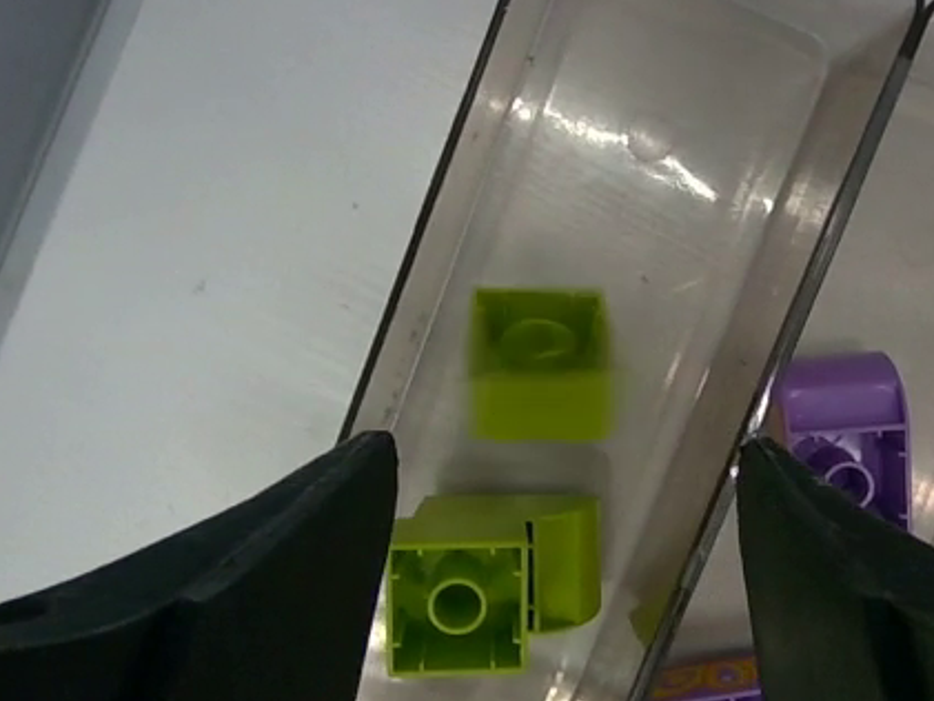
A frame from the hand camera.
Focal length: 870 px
- Are the gripper's fingertips right or left of the purple brick at column 839, row 402 from this viewpoint?
- Left.
- Toward which side of the frame must the lime green brick at column 540, row 347 be moved to get to the purple brick at column 839, row 402? Say left or right.
- Right.
